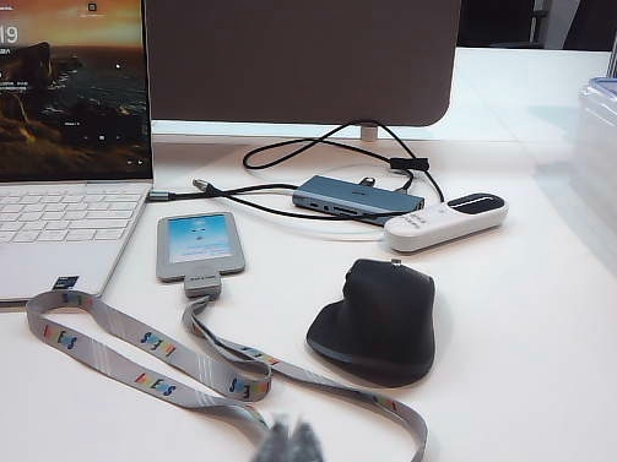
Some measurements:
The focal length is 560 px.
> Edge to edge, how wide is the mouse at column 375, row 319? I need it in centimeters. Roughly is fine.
7 cm
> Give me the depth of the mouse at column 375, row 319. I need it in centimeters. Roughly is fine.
34 cm
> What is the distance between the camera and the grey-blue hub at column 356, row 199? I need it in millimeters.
537 mm
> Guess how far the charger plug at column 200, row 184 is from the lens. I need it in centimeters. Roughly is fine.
58 cm
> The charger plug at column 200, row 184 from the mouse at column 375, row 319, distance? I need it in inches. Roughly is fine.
12 in
